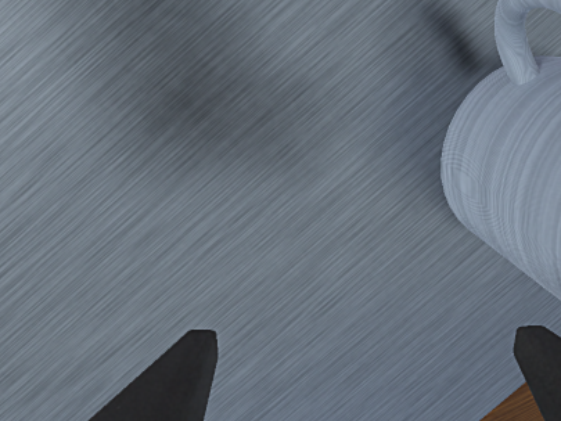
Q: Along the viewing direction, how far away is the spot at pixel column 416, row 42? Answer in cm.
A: 19.1 centimeters.
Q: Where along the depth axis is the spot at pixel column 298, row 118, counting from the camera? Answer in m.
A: 0.195 meters.
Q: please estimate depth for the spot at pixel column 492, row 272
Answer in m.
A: 0.230 meters.
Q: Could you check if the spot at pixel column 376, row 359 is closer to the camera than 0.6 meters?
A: Yes.
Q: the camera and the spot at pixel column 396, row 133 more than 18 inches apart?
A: No.
